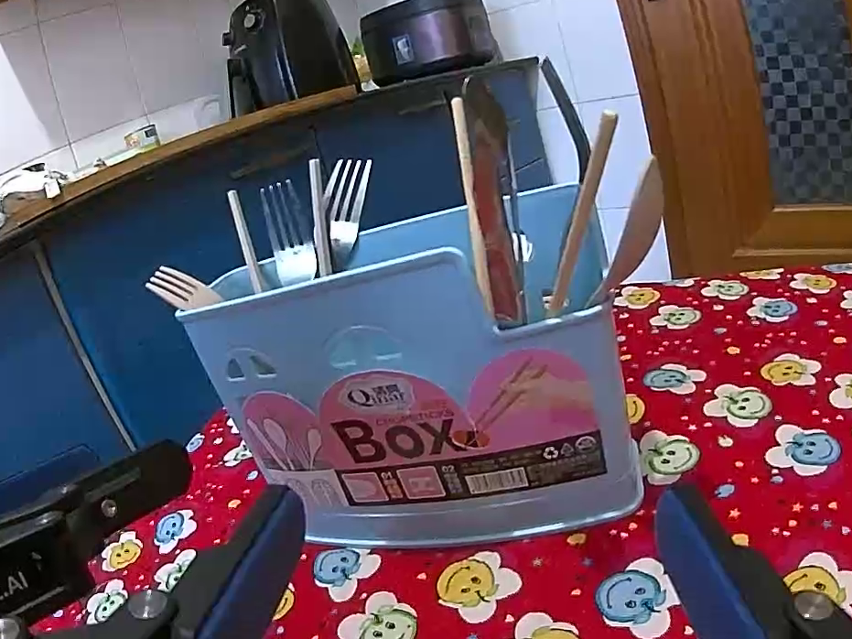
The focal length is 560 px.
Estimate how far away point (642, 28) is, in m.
1.160
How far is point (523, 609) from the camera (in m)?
0.216
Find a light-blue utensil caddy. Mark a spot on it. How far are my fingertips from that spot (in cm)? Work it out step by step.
Where the fingertips would meet: pixel (482, 500), depth ≈ 12.9 cm
Light-blue utensil caddy: pixel (407, 309), depth ≈ 20.7 cm
Ahead = object depth − fingertip depth = 20.7 − 12.9 = 7.8 cm
Right of the fingertips ≈ -2.7 cm
Down from the fingertips ≈ -5.0 cm
Distance = √(ahead² + right² + down²) = √(7.8² + (-2.7)² + (-5.0)²) = 9.7 cm
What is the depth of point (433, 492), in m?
0.249
